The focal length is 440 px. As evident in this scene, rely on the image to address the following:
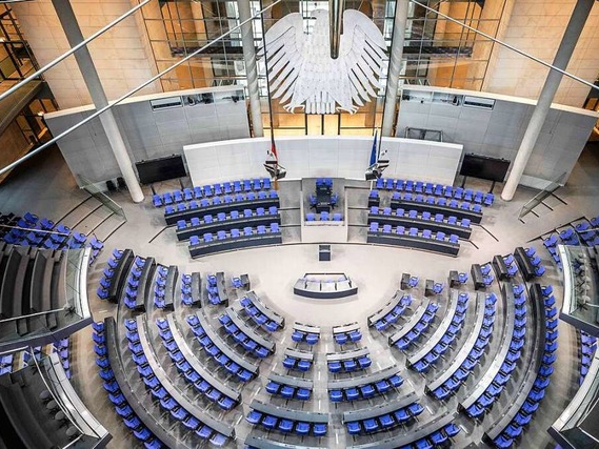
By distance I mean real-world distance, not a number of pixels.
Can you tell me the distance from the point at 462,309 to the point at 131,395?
10.6 m

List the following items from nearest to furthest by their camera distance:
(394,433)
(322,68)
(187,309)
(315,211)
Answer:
(322,68) → (394,433) → (187,309) → (315,211)

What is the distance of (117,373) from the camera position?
12.7 m

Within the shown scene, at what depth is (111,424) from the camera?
12462 mm

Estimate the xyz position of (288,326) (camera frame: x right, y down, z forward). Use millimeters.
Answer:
(-362, 3482, 14949)

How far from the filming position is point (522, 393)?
40.1 feet

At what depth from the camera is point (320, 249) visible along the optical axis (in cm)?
1679

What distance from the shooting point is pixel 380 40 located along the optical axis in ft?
31.6

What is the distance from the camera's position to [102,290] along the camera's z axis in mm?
15453

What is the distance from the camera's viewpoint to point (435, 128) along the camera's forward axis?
19.3 meters

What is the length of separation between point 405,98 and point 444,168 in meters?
3.46

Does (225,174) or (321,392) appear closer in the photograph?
(321,392)

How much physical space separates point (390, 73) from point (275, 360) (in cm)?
1185

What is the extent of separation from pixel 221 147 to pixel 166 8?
19.4 feet

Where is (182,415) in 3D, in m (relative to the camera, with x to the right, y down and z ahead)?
(-3.24, 5.31, 12.09)

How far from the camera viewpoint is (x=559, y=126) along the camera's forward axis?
57.8 feet

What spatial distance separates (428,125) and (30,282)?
16.2m

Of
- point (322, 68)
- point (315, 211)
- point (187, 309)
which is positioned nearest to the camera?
point (322, 68)

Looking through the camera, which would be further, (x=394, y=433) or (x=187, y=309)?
(x=187, y=309)

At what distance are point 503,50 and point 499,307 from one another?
33.2 ft

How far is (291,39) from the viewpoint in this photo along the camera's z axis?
30.2 feet

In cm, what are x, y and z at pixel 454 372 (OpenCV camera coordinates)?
(455, 437, 1300)

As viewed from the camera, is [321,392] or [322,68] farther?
[321,392]
